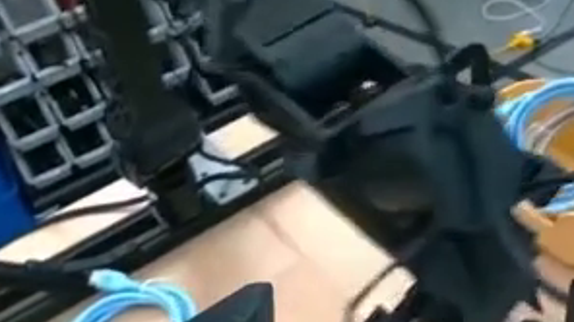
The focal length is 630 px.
- lens-to-point (x=57, y=119) distance: 225cm
- depth of point (x=334, y=171): 35cm
- depth to point (x=90, y=286): 66cm
